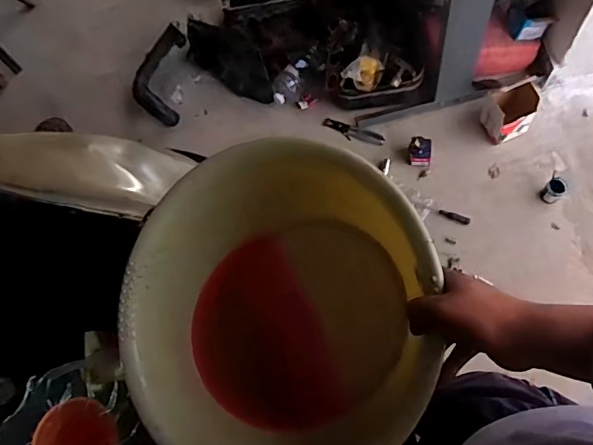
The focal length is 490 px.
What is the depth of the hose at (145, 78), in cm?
165.9
